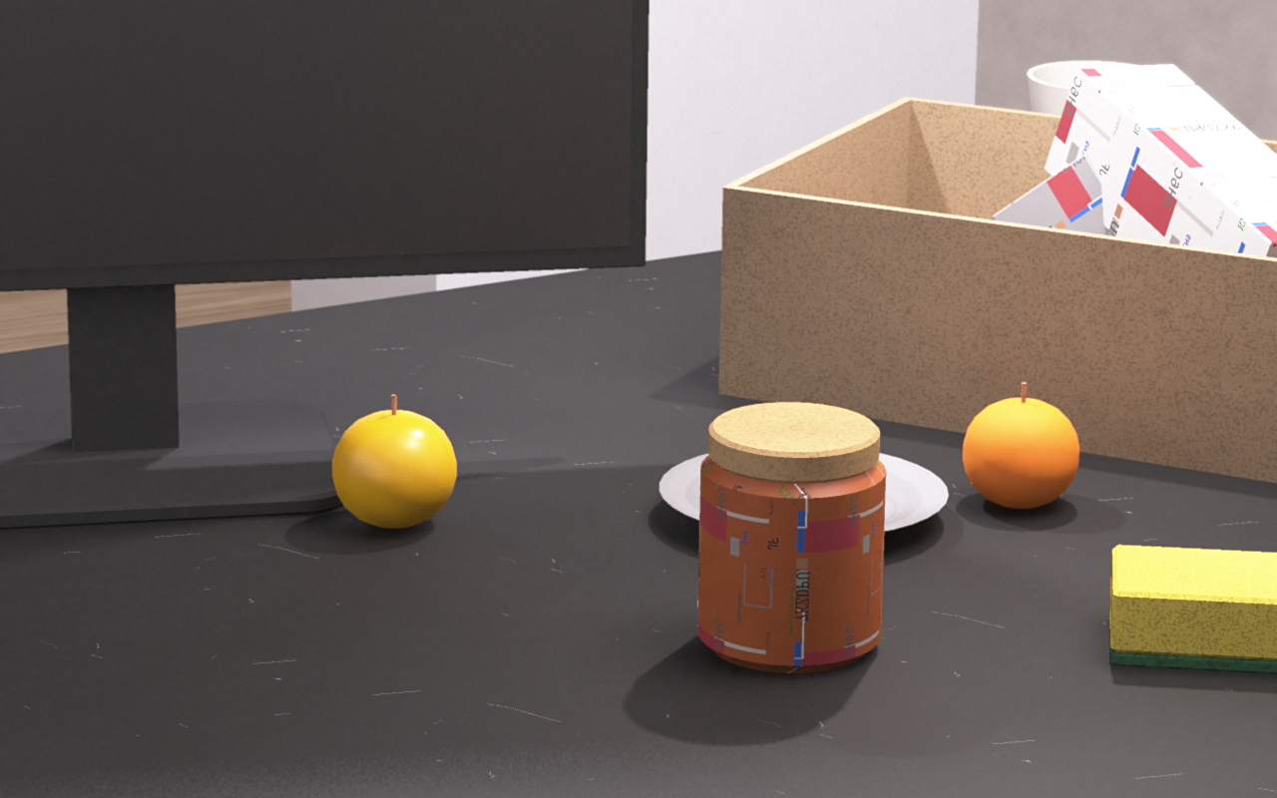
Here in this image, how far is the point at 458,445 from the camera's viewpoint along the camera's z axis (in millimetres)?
2015

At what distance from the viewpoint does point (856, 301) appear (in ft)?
6.744

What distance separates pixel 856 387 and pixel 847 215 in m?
0.097

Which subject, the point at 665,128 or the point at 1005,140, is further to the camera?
the point at 665,128

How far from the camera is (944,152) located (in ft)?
7.507

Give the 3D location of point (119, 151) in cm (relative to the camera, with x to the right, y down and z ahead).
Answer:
(-26.5, -12.7, 191.0)

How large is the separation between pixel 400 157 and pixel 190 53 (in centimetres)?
12.2

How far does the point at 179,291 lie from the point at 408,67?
3120 millimetres

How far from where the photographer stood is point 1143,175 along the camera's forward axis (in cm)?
207.1

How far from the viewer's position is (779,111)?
3400mm

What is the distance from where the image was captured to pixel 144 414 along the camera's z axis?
196.5 centimetres

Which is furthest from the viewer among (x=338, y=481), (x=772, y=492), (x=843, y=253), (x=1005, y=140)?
(x=1005, y=140)

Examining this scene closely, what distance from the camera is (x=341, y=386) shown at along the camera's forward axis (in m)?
2.115

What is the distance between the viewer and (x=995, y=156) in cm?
227.4

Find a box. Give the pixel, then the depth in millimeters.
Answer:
(1169, 161), 2050 millimeters

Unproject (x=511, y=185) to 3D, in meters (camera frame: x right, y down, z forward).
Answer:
(-0.066, -0.112, 1.955)

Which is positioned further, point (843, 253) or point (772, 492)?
point (843, 253)
